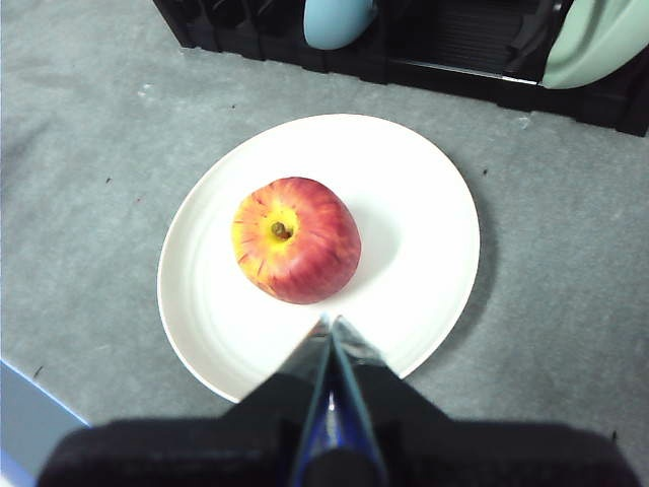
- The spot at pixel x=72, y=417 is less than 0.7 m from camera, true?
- Yep
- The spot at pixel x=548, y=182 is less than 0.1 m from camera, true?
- Nope
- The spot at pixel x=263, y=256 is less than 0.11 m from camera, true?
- Nope
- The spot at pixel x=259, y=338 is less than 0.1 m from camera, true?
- Nope
